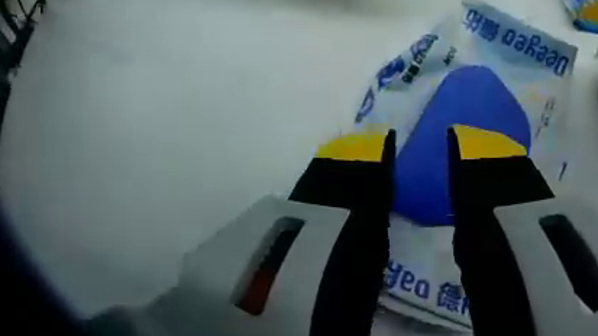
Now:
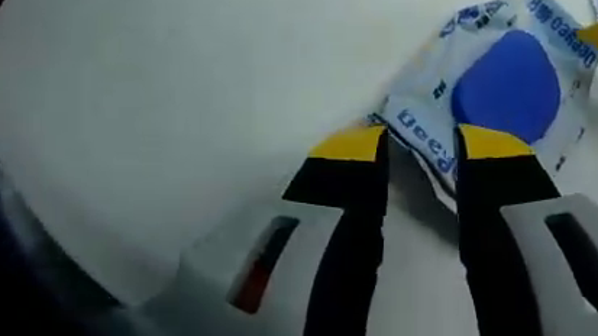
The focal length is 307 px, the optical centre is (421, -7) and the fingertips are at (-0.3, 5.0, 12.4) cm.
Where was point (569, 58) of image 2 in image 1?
[535, 72]
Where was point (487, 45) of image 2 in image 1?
[423, 102]
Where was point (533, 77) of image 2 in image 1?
[493, 117]
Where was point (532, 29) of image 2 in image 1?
[478, 57]
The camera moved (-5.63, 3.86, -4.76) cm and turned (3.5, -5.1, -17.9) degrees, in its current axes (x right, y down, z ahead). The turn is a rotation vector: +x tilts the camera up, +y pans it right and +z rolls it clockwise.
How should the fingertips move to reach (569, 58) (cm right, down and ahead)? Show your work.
Match in image 1: (535, 72)
Lens distortion: large, but it mostly cancels out here
Without the rotation = (535, 72) rotated by (-3.5, 5.1, 17.9) degrees = (535, 133)
Parallax in y = 133 - 58 = 75 px
Pixels from centre = 133 - (-7) = 140 px
Depth = (focal length × move down - pixels from centre × move ahead) / parallax = (307 × 3.86 - 140 × (-4.76)) / 75 = (1185.02 - (-666.4)) / 75 = 1851.42 / 75 = 24.7 cm
Right of the camera ≈ 13.2 cm
Down from the camera ≈ 5.9 cm
Offset = (right, down, depth) - fingertips = (13.2, 5.9, 24.7) - (-0.3, 5.0, 12.4) = (13.5, 0.9, 12.3) cm
Would the fingertips close on that exact spot? no
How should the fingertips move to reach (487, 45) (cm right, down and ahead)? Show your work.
Match in image 1: (423, 102)
Lens distortion: small
Without the rotation = (423, 102) rotated by (-3.5, 5.1, 17.9) degrees = (413, 123)
Parallax in y = 123 - 45 = 78 px
Pixels from centre = 123 - (-7) = 130 px
Depth = (focal length × move down - pixels from centre × move ahead) / parallax = (307 × 3.86 - 130 × (-4.76)) / 78 = (1185.02 - (-618.8)) / 78 = 1803.82 / 78 = 23.1 cm
Right of the camera ≈ 5.1 cm
Down from the camera ≈ 4.1 cm
Offset = (right, down, depth) - fingertips = (5.1, 4.1, 23.1) - (-0.3, 5.0, 12.4) = (5.4, -0.9, 10.7) cm
Would the fingertips close on that exact spot? no
